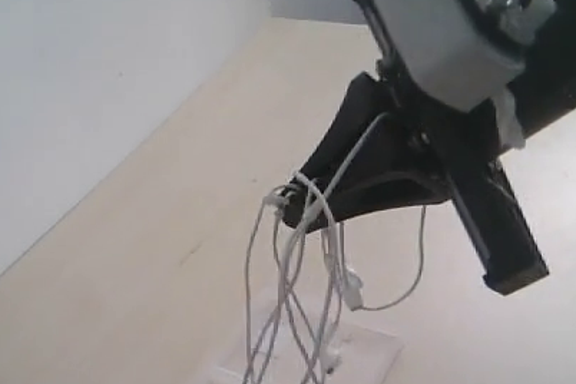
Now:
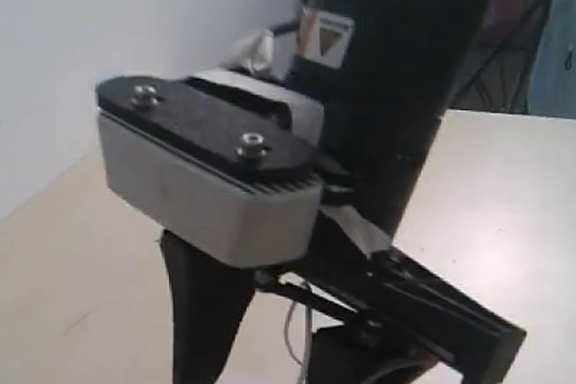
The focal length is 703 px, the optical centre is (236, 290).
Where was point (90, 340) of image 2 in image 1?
[201, 269]
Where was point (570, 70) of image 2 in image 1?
out of view
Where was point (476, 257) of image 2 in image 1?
[539, 200]
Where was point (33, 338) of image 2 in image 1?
[156, 266]
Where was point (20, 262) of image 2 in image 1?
[142, 198]
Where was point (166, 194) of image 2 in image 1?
moved
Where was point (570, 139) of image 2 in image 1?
out of view
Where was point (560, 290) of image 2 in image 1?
out of view
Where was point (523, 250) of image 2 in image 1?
out of view
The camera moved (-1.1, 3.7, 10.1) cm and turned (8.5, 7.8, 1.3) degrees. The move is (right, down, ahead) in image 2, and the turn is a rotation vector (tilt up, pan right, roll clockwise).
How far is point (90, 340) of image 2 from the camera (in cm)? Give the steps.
Match in image 1: (201, 269)
Lens distortion: small
Corrected for the turn = (201, 269) rotated by (-8.5, -7.8, -1.3) degrees = (104, 376)
Disparity in y = 376 - 340 = 36 px
Pixels from centre = 376 - 290 = 86 px
Depth = (focal length * move down - pixels from centre * move ahead) / disparity = (703 * 3.7 - 86 * 10.1) / 36 = (2601.1 - 868.6) / 36 = 1732.5 / 36 = 48.1 cm
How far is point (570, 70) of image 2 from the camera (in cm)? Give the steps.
Match in image 1: out of view, so can't triangulate
Depth ~ 203.2 cm
